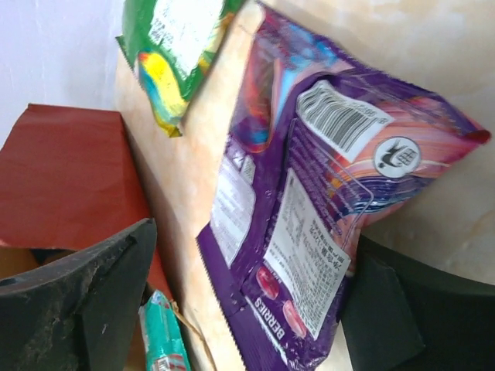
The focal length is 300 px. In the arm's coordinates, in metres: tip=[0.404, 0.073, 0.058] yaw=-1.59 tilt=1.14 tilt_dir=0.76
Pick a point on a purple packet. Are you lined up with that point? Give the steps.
Purple packet: at (309, 224)
Going straight down, the gripper lands at: (262, 224)
Error right in the image: about 0.040 m
Error up in the image: about 0.011 m
Image right, in the arm's axes = (cos(yaw), sin(yaw)) = (cos(-1.59), sin(-1.59)) = (-0.019, -1.000)
Image up, in the arm's axes = (-sin(yaw), cos(yaw)) = (1.000, -0.019)
Move = error right * image right + error up * image up = 0.040 * (-0.019, -1.000) + 0.011 * (1.000, -0.019) = (0.010, -0.040) m
Target = tip + move = (0.404, 0.073) + (0.010, -0.040) = (0.414, 0.033) m
Distance to move = sqrt(0.010^2 + (-0.040)^2) = 0.041 m
Lined up (within 0.02 m)? 0.041 >= 0.02, so no
